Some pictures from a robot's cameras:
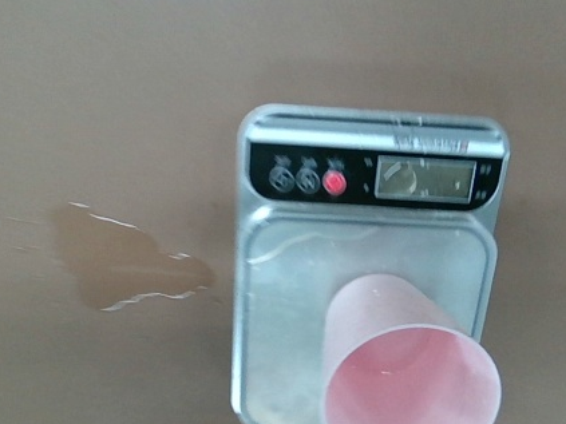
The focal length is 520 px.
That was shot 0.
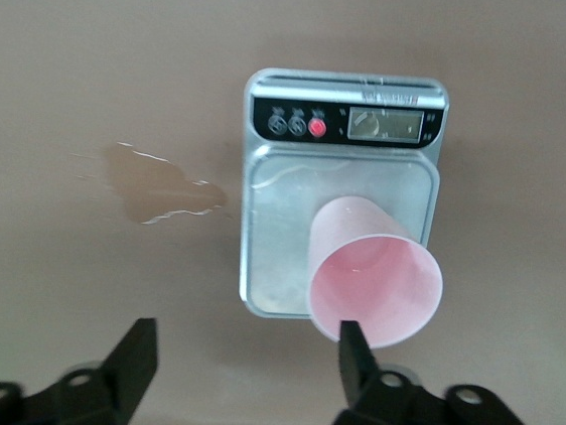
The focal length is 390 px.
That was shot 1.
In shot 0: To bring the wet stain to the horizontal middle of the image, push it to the right.
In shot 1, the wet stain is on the left.
